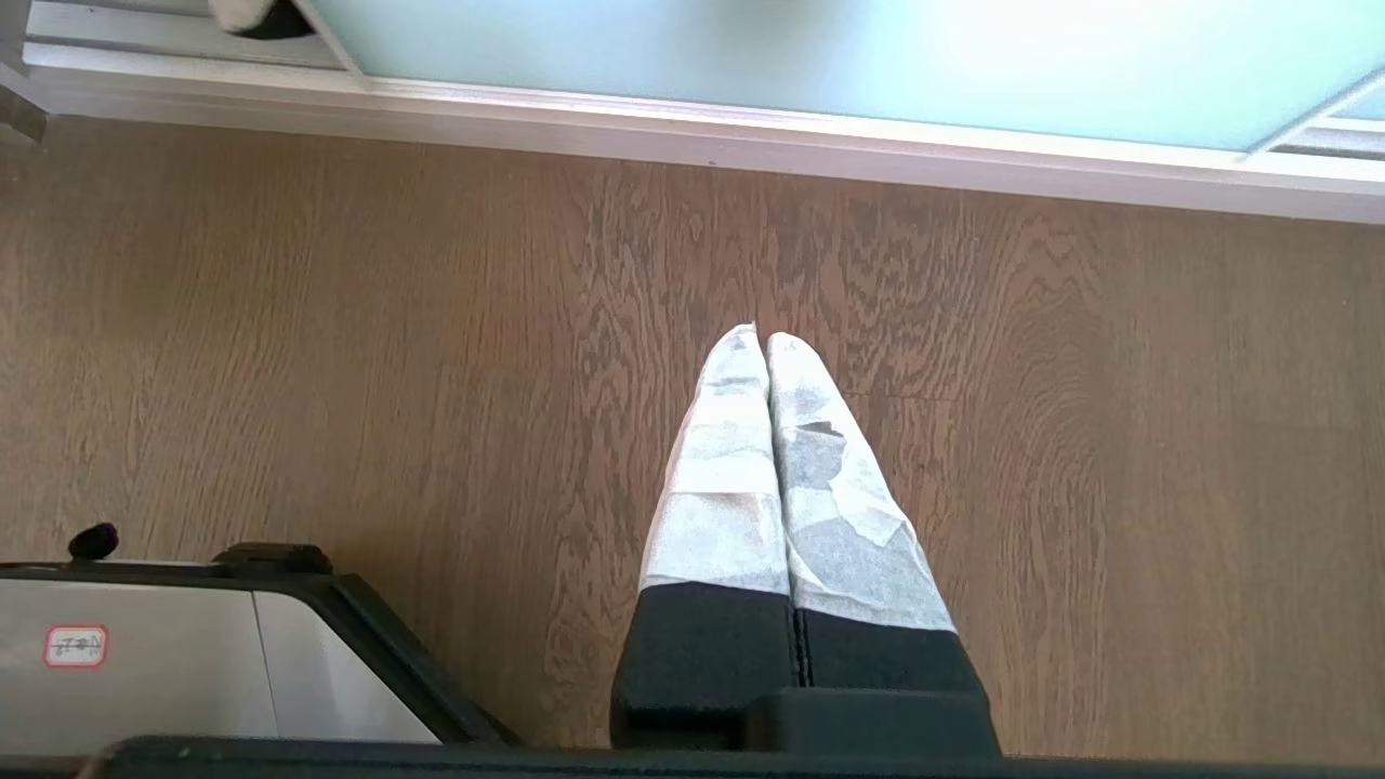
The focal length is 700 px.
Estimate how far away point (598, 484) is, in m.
0.660
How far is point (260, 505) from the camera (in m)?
0.644
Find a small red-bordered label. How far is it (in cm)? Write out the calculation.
Location: (74, 647)
Endpoints: (44, 647), (106, 647)
Size in the image = 106 − 44 = 62 px
True size ≈ 3.3 cm
Distance from the camera = focal length × true size / size in the image = 700 × 3.3 / 62 = 37.3 cm
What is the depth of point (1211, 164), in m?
0.648
